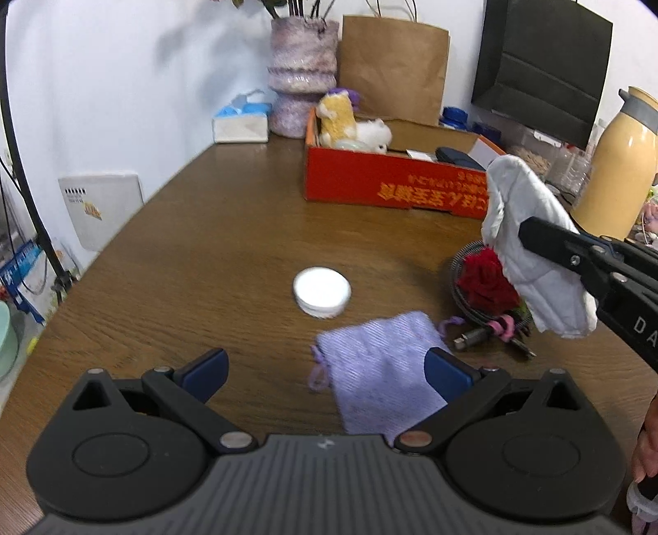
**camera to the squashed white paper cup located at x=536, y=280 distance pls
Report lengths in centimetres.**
15.1

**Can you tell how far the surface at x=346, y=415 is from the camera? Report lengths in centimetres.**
17.2

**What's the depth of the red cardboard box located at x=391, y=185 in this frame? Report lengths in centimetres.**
34.2

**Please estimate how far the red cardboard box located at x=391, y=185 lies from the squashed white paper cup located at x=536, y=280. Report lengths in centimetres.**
22.4

